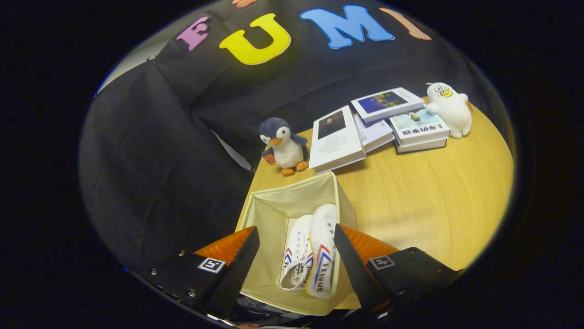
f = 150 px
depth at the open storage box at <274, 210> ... 12.8 inches
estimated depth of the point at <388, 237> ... 9.0 inches
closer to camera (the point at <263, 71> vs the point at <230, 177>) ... The point at <263, 71>
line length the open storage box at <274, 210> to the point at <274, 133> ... 8.9 inches
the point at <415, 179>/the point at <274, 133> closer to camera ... The point at <415, 179>
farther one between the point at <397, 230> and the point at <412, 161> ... The point at <412, 161>
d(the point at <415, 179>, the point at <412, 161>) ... 2.4 inches
